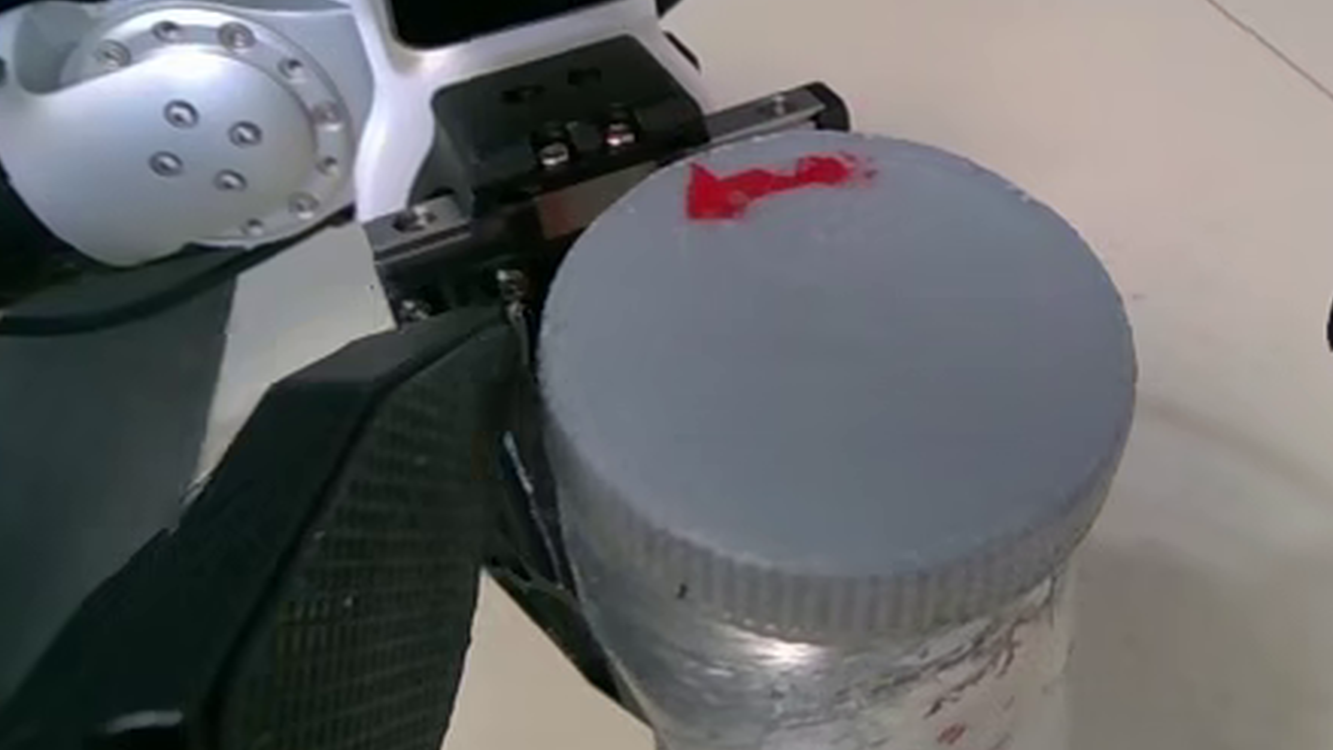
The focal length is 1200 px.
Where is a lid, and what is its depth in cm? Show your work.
Pixel: (842, 359)
Endpoints: (542, 385), (1134, 385)
Apparent size = 1134 − 542 = 592 px
Actual size ≈ 4.8 cm
Distance = focal length × actual size ÷ apparent size = 1200 × 4.8 ÷ 592 = 9.7 cm
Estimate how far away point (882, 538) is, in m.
0.085
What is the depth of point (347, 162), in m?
0.259
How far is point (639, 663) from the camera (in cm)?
10.2
